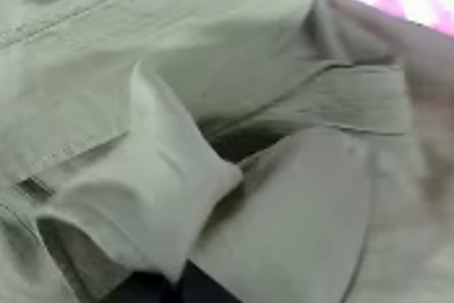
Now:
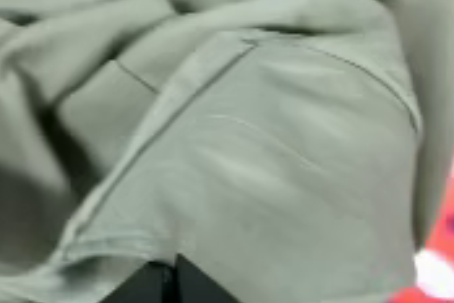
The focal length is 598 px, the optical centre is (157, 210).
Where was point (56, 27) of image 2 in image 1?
out of view
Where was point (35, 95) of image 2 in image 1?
out of view
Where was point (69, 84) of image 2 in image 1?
out of view
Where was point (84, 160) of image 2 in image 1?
out of view
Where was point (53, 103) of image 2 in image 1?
out of view
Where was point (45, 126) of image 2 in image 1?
out of view
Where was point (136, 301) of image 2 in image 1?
on the gripper
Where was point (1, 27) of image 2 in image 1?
out of view
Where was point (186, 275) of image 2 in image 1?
on the gripper
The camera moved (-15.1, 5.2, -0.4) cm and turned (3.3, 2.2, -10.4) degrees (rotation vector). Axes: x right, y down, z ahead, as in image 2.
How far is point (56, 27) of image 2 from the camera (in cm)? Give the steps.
In image 1: out of view, so can't triangulate
Depth by eye ≈ 32.3 cm
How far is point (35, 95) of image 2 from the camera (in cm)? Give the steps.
In image 1: out of view, so can't triangulate
Depth by eye ≈ 33.4 cm
